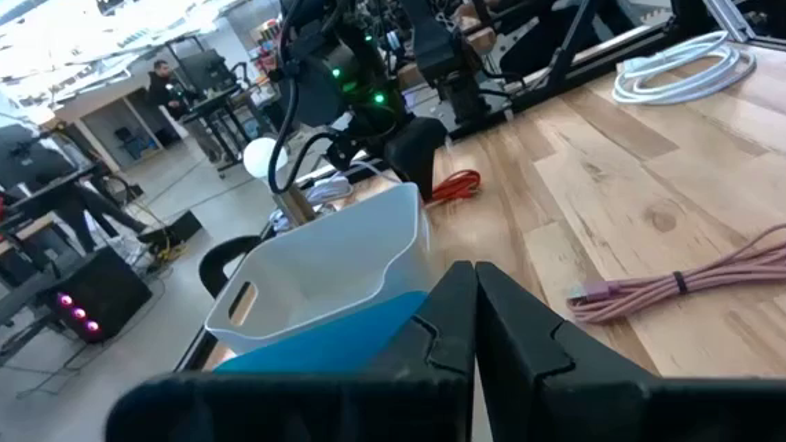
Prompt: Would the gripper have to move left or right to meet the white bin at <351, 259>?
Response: Left

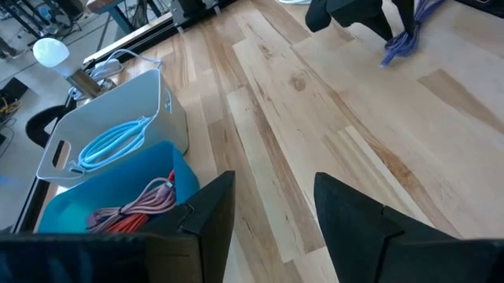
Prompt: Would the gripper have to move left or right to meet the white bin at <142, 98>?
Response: Left

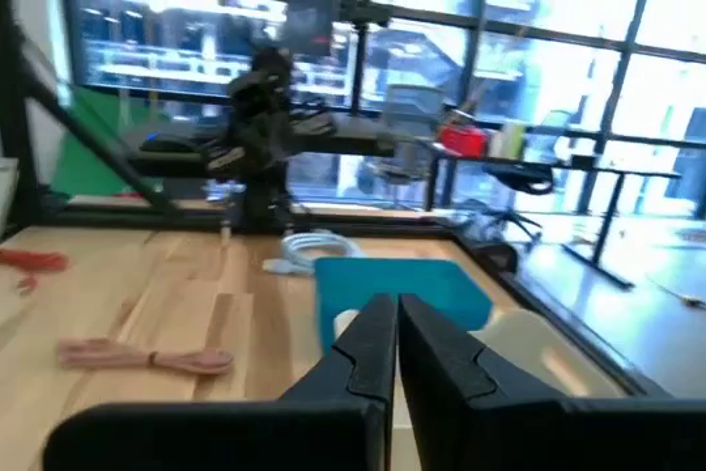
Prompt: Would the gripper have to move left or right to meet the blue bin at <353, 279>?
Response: Left

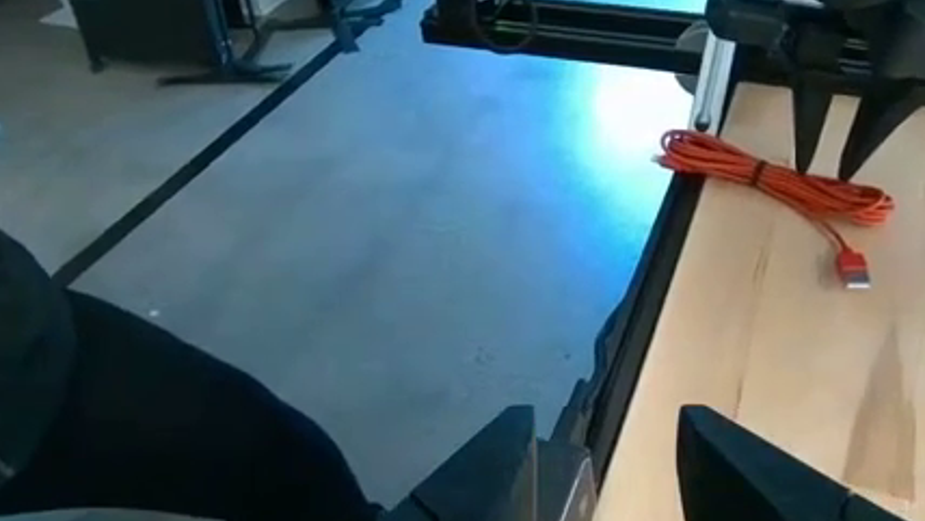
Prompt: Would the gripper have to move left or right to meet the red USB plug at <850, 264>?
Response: Right

